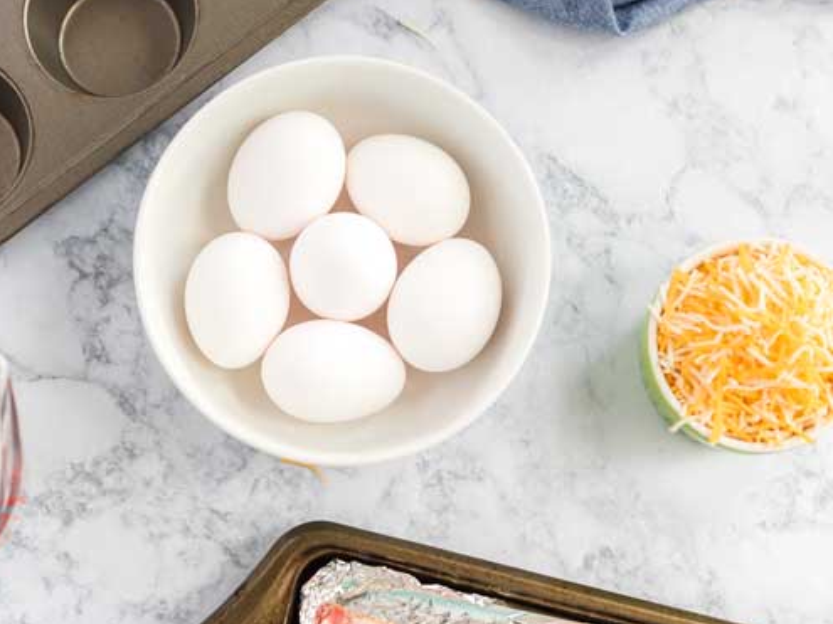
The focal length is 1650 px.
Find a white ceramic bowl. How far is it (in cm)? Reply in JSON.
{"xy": [355, 115], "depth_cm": 66.0}
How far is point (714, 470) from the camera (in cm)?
69.7
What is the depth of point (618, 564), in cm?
69.5
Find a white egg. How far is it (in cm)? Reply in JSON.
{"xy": [332, 372], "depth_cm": 62.5}
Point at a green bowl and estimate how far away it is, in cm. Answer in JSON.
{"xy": [660, 379], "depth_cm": 65.3}
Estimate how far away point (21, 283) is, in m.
0.71
